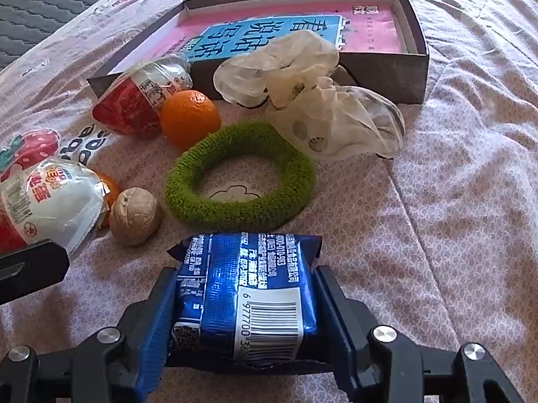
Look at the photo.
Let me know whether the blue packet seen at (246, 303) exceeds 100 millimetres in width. No
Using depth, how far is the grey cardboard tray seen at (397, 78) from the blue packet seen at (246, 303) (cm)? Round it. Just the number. 17
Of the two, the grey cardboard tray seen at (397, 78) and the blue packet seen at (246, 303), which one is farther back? grey cardboard tray
